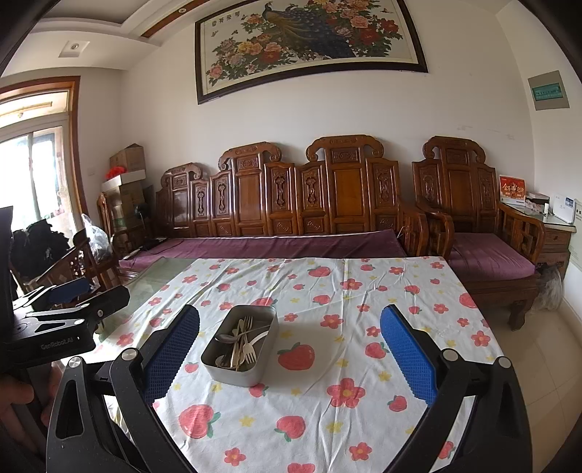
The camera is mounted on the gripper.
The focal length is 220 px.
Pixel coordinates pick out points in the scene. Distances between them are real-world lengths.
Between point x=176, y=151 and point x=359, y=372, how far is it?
7.0 feet

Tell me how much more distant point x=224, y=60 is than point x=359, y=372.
3.1 feet

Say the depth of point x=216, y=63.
4.4 feet

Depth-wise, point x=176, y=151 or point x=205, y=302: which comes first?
Point x=205, y=302

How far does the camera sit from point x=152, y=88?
5.2 feet

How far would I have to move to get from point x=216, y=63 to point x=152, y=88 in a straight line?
2.9 feet

